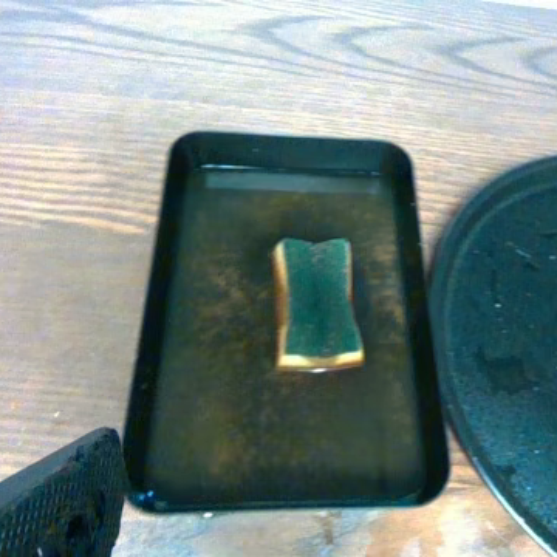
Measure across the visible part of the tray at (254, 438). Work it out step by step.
Real size ~ 26.6 cm
Opposite edges: (277, 136), (287, 507)
Size in the image = sqrt((287 - 277)**2 + (507 - 136)**2) = 371 px
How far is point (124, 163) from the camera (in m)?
0.41
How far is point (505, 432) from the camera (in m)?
0.34
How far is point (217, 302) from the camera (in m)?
0.36
